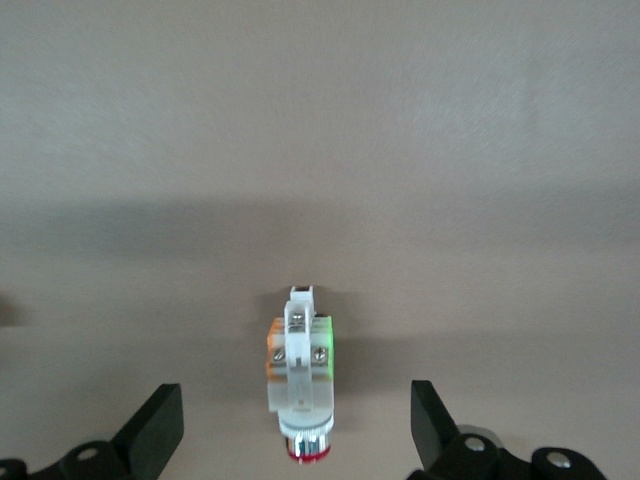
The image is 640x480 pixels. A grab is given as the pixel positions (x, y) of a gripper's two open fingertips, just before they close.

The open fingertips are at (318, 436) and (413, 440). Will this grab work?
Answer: No

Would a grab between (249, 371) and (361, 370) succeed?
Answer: Yes

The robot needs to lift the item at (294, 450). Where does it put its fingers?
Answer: [[255, 369], [354, 366]]

